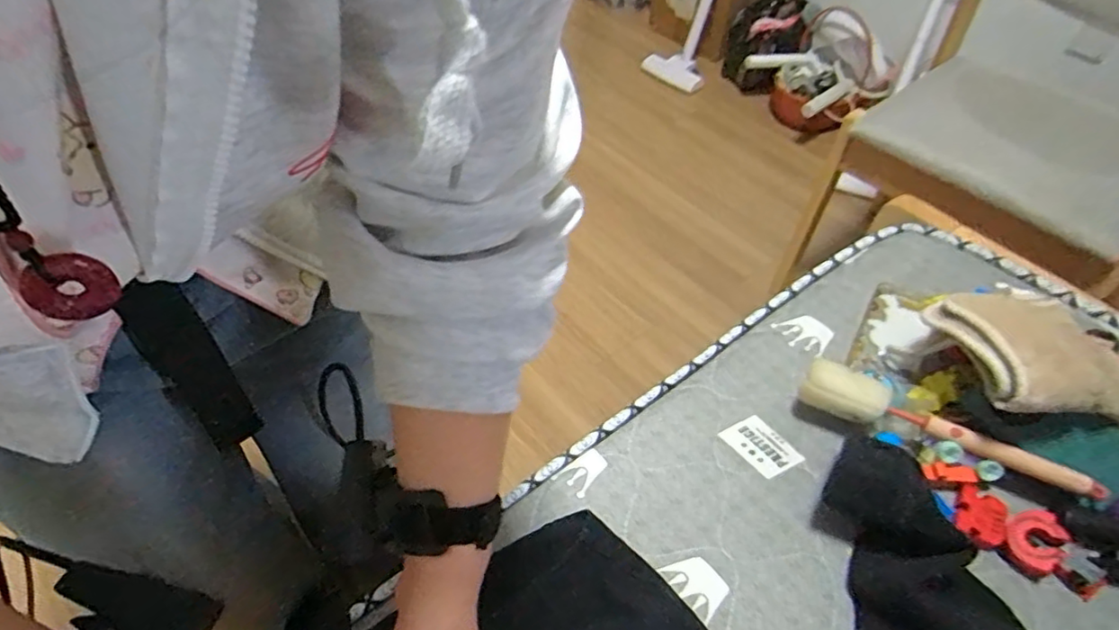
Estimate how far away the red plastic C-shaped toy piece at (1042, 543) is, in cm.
53.6
